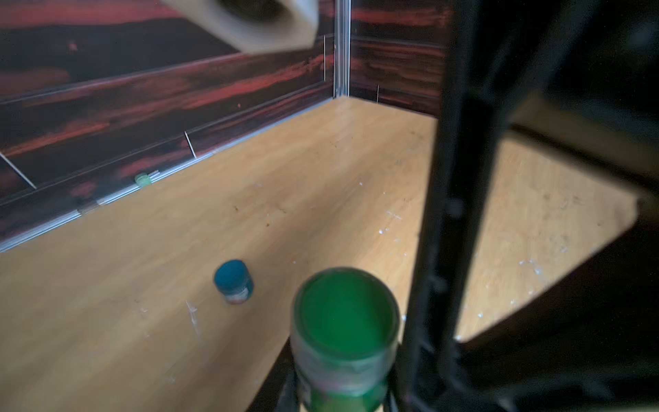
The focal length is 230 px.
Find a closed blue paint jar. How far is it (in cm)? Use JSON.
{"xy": [233, 281], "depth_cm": 23.1}
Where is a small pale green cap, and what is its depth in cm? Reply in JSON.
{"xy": [142, 180], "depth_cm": 42.6}
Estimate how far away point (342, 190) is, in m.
0.391
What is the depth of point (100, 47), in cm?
32.5
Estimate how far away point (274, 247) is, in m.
0.306
